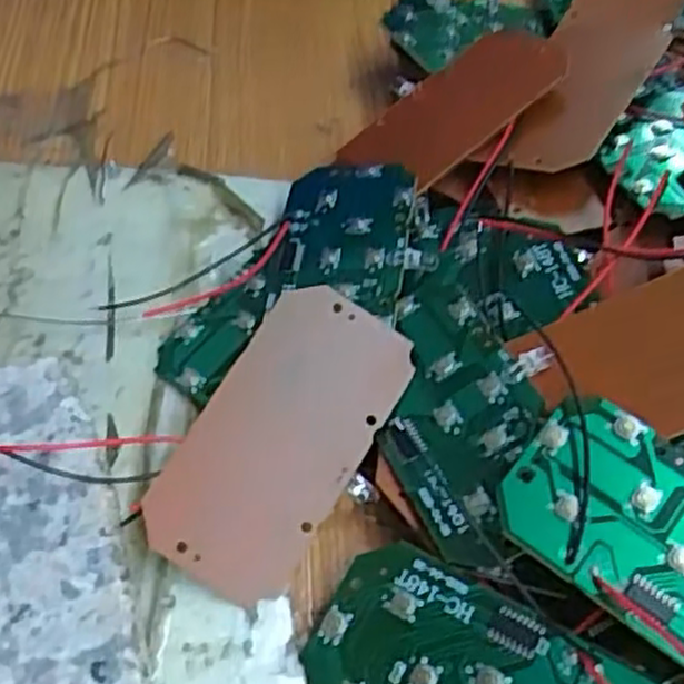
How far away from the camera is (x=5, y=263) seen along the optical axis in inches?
9.60

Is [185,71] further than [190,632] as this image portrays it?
Yes

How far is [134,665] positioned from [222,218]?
0.14 m

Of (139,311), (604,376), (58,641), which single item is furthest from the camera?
(139,311)

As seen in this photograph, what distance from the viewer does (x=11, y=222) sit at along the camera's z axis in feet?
0.82

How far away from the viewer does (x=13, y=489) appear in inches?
7.41

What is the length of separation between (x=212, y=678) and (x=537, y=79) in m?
0.19

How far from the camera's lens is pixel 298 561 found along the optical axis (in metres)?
0.20

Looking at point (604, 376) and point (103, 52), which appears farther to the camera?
point (103, 52)

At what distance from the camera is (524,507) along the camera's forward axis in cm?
18.3

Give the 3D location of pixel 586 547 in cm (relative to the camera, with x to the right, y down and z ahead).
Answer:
(5.0, 4.2, 17.8)

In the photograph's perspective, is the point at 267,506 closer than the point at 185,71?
Yes

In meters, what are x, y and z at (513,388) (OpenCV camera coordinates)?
(0.040, 0.011, 0.203)

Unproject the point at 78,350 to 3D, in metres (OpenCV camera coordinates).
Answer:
(-0.071, 0.002, 0.230)

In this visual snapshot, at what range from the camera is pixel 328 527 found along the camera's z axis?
205 millimetres

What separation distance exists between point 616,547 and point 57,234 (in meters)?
0.17

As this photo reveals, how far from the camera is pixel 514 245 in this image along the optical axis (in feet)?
0.76

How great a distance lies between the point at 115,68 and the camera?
302 mm

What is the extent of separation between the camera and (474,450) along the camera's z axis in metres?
0.20

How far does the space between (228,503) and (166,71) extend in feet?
0.55

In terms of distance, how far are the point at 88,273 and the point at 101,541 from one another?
0.09 m

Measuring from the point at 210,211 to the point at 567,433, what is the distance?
0.427 ft

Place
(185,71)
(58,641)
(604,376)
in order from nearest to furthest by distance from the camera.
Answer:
1. (58,641)
2. (604,376)
3. (185,71)
